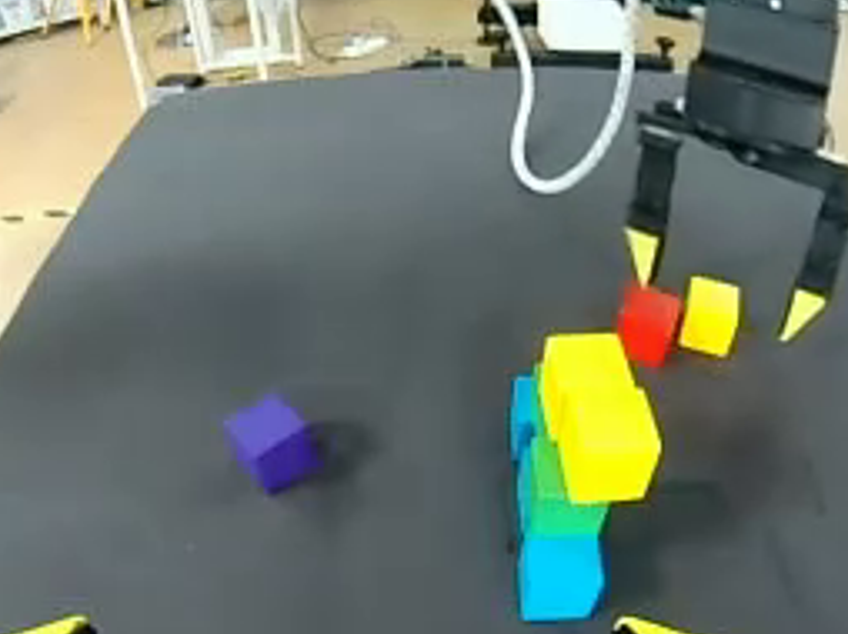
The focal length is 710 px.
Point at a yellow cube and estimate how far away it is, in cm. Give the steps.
Location: (612, 438)
Edges: (609, 388), (609, 502)
Size in the image = 502 - 388 = 114 px
Real size ≈ 4.1 cm
Depth = focal length * real size / size in the image = 710 * 4.1 / 114 = 25.5 cm
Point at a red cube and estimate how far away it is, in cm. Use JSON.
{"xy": [649, 315], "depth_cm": 37.1}
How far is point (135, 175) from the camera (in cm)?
59.1
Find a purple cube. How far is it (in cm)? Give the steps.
Location: (272, 438)
Edges: (254, 407), (297, 483)
Size in the image = sqrt((297 - 254)^2 + (483 - 407)^2) = 87 px
Real size ≈ 4.3 cm
Depth = focal length * real size / size in the image = 710 * 4.3 / 87 = 35.1 cm
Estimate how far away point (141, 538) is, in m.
0.329
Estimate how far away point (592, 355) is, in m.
0.267
